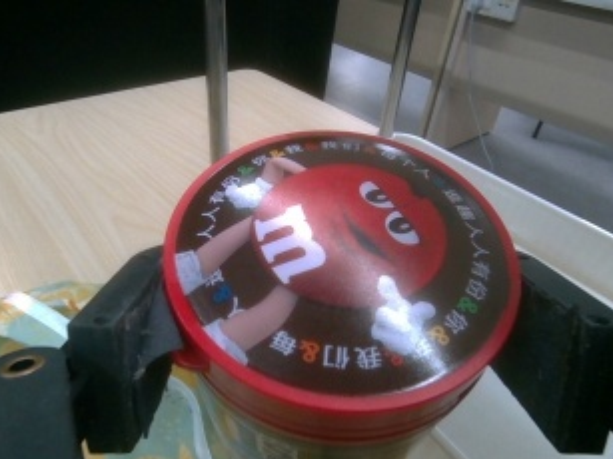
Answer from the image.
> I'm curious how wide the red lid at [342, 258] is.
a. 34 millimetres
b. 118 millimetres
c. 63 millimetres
c
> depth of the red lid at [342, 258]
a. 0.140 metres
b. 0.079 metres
b
